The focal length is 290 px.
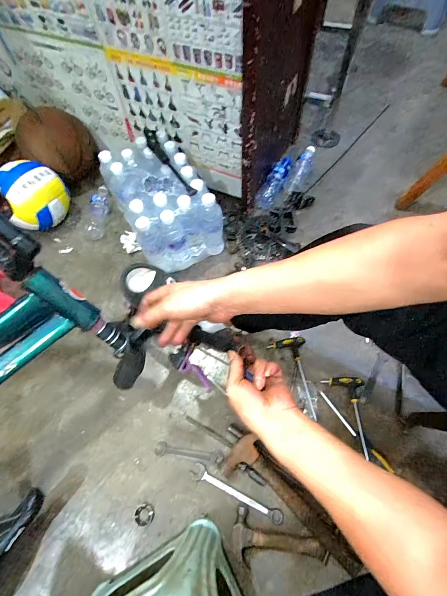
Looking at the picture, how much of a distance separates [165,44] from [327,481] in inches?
35.40

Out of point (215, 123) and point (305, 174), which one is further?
point (305, 174)

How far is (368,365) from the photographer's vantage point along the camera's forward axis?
75.4cm

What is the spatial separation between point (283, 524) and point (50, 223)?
1036mm

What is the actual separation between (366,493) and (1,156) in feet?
4.46

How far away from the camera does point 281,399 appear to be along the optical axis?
0.39 meters

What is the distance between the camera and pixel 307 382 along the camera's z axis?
2.443 feet

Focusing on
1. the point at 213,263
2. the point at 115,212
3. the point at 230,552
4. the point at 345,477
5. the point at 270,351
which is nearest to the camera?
the point at 345,477

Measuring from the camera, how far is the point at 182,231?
787mm

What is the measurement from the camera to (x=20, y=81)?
1005 mm

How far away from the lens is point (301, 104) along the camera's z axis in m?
1.02

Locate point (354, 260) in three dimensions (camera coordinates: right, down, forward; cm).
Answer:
(13.4, -3.8, 29.9)

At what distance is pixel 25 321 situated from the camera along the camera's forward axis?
1.582 ft

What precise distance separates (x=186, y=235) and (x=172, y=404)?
1.461 feet

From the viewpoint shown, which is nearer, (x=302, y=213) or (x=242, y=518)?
(x=242, y=518)

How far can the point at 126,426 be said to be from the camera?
722 mm

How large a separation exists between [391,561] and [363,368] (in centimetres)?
54.6

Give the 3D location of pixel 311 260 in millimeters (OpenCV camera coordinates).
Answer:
(98, -42, 327)

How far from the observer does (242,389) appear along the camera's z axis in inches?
15.45

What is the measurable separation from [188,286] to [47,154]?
922 mm

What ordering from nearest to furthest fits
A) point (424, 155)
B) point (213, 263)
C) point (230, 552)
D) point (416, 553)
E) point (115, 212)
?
point (416, 553) < point (230, 552) < point (213, 263) < point (115, 212) < point (424, 155)

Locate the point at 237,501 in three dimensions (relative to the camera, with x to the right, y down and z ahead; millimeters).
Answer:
(31, 442, 637)

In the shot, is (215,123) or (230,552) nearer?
(230,552)
